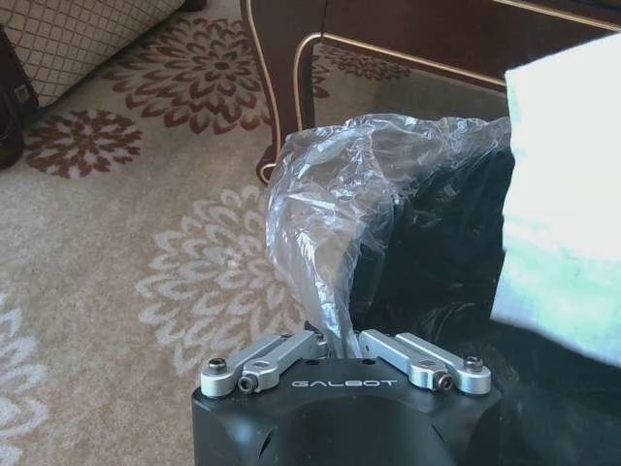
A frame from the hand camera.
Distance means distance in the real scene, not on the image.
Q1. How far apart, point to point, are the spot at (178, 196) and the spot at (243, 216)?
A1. 131mm

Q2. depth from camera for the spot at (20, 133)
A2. 712mm

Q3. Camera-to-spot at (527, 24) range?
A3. 456mm

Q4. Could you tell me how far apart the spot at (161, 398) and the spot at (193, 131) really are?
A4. 572mm

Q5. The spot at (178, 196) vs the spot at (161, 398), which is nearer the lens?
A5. the spot at (161, 398)

